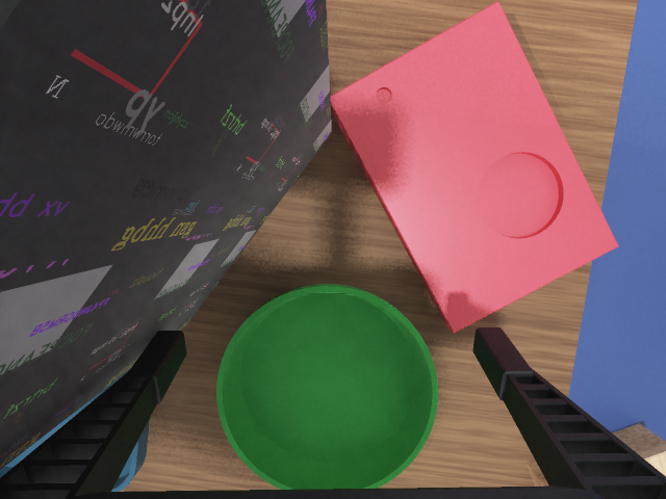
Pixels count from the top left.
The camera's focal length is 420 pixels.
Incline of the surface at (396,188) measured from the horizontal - 0°
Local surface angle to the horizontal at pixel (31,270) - 90°
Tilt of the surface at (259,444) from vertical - 18°
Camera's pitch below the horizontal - 85°
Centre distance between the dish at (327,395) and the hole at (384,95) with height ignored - 12.7 cm
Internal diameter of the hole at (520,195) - 3.6 cm
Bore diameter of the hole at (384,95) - 0.7 cm
